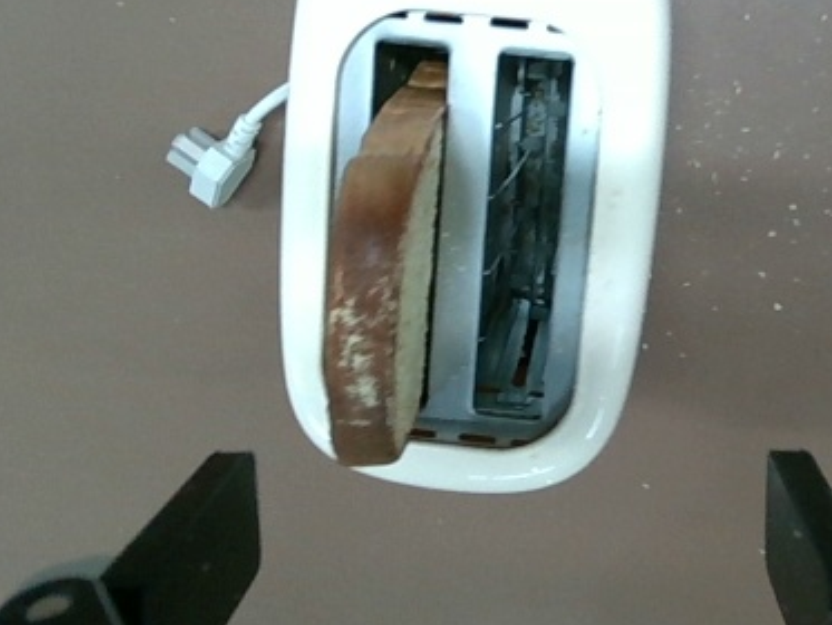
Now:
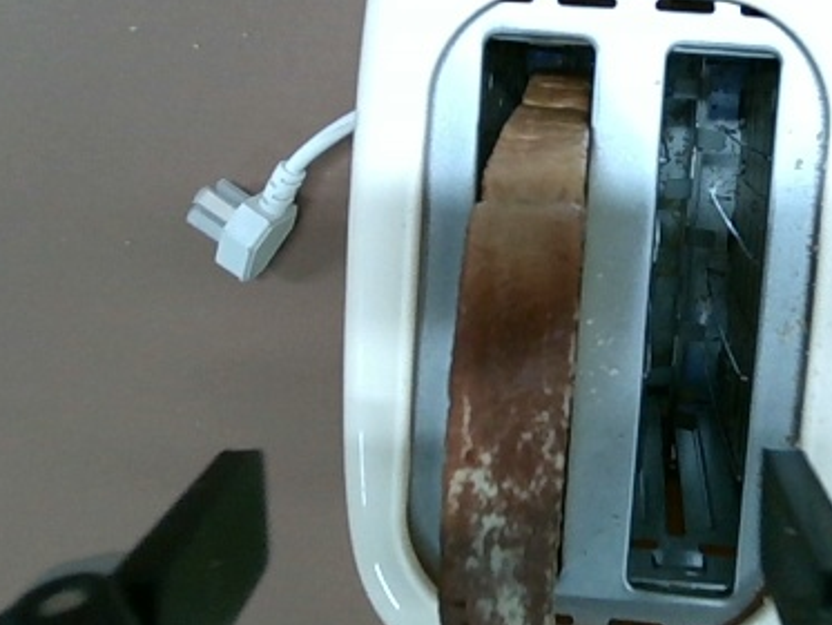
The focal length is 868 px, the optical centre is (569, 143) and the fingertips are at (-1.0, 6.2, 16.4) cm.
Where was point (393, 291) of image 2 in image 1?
[313, 214]
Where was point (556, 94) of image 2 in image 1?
[433, 77]
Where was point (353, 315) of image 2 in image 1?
[286, 227]
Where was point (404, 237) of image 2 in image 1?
[320, 177]
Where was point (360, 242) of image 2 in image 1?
[290, 180]
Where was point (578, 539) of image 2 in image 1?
[438, 379]
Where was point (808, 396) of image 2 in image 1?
[587, 286]
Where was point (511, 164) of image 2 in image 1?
[380, 130]
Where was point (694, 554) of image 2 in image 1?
[526, 397]
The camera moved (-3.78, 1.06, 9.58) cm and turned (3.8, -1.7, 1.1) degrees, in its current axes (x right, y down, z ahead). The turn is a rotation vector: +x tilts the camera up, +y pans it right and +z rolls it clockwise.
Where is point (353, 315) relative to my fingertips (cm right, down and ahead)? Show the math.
Match in image 1: (286, 227)
Lens distortion: small
Without the rotation = (286, 227) rotated by (-3.8, 1.7, -1.1) degrees = (314, 290)
Disparity in x = 314 - 353 = -39 px
Pixels from centre = 314 - 569 = -255 px
Depth = (focal length * move right - pixels from centre * move ahead) / disparity = (868 * (-3.78) - (-255) * 9.58) / (-39) = (-3281.04 - (-2442.9)) / (-39) = -838.14 / (-39) = 21.5 cm
Right of the camera = (x - centre x) * depth / focal length = (353 - 569) * 21.5 / 868 = -5.4 cm
Down from the camera = (y - centre y) * depth / focal length = (315 - 143) * 21.5 / 868 = 4.3 cm
Offset = (right, down, depth) - fingertips = (-5.4, 4.3, 21.5) - (-1.0, 6.2, 16.4) = (-4.4, -1.9, 5.1) cm
Would closing now pinch that exact spot? no
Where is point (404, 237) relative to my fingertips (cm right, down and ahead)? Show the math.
Match in image 1: (320, 177)
Lens distortion: small
Without the rotation = (320, 177) rotated by (-3.8, 1.7, -1.1) degrees = (348, 239)
Disparity in x = 348 - 404 = -56 px
Pixels from centre = 348 - 569 = -221 px
Depth = (focal length * move right - pixels from centre * move ahead) / disparity = (868 * (-3.78) - (-221) * 9.58) / (-56) = (-3281.04 - (-2117.18)) / (-56) = -1163.86 / (-56) = 20.8 cm
Right of the camera = (x - centre x) * depth / focal length = (404 - 569) * 20.8 / 868 = -4.0 cm
Down from the camera = (y - centre y) * depth / focal length = (237 - 143) * 20.8 / 868 = 2.3 cm
Offset = (right, down, depth) - fingertips = (-4.0, 2.3, 20.8) - (-1.0, 6.2, 16.4) = (-3.0, -3.9, 4.4) cm
Would closing now pinch that exact spot? no
